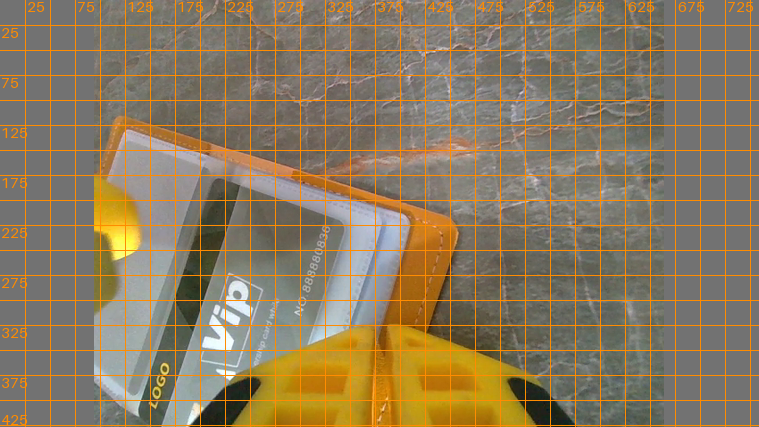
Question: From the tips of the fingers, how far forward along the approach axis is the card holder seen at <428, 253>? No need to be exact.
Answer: 1 cm.

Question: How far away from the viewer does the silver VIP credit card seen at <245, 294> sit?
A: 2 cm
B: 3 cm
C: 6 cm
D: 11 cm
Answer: D

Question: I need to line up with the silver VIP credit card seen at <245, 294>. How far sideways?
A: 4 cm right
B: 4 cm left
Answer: B

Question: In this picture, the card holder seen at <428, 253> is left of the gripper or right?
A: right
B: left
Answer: A

